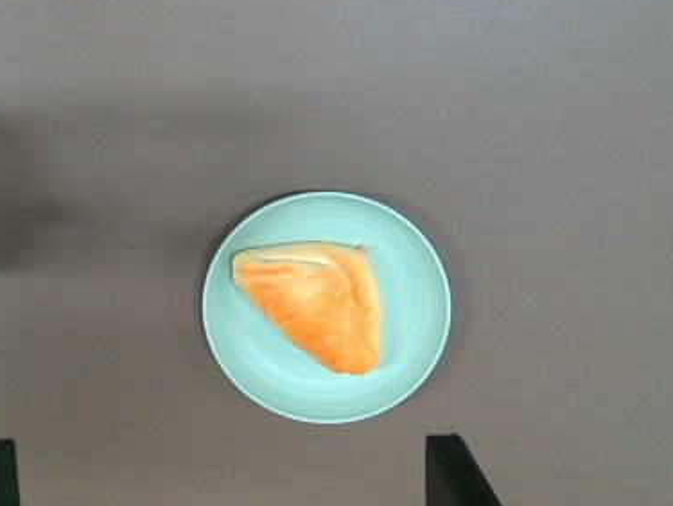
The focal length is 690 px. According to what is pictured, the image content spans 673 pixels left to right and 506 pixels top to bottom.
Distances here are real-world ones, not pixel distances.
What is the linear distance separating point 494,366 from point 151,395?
296 millimetres

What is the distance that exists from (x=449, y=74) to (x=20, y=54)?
33.9cm

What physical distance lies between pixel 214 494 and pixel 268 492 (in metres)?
0.049

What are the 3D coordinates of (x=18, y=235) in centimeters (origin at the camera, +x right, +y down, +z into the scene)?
(-26.9, -1.4, 56.3)

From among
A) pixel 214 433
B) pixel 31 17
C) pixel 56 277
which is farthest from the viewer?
pixel 214 433

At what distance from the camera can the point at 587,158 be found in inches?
21.86

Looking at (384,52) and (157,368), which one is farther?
(157,368)

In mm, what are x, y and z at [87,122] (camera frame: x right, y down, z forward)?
(-201, -105, 536)

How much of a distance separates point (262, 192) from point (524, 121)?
0.213 meters

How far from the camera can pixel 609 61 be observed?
0.533 meters

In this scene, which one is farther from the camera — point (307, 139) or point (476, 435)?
point (476, 435)

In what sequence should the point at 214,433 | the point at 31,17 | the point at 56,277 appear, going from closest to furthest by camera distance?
the point at 31,17, the point at 56,277, the point at 214,433

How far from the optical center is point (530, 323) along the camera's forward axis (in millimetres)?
595

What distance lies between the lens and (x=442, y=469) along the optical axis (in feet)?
0.420

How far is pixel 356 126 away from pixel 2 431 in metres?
0.420

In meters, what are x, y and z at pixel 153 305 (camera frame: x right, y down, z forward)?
(-0.156, 0.045, 0.584)

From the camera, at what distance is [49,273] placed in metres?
0.573

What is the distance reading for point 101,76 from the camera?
52.5 cm

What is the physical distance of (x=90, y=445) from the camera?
2.043 feet

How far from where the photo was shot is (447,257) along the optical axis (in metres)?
0.576

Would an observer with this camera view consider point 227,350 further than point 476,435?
No

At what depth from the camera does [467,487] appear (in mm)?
119

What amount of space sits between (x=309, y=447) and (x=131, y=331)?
0.187 meters
